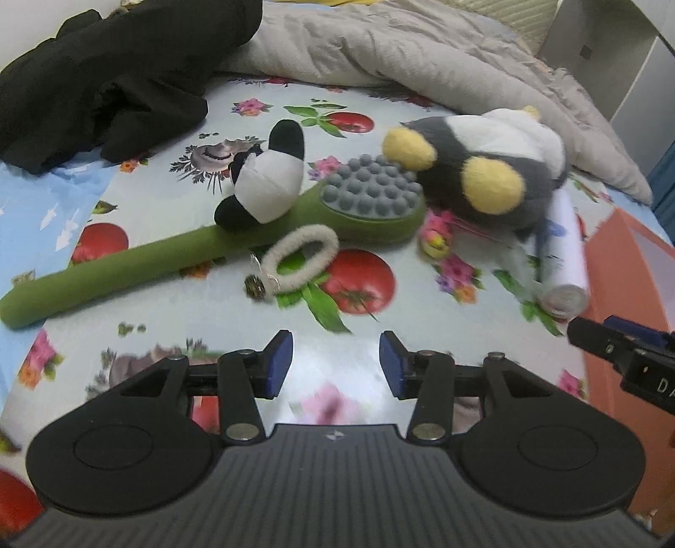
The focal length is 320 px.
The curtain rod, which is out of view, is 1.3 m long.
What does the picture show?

A black robot gripper faces a table-like surface with a fruit-and-flower printed cover, holding plush toys, a long green-handled tool with grey bumps, a cord loop and other items.

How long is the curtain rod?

The curtain rod is 1.3 m long.

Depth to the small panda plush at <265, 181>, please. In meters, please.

0.221

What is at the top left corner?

A bunched-up black cloth

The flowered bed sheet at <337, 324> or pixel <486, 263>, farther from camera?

pixel <486, 263>

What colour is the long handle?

Green

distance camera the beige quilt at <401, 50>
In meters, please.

0.450

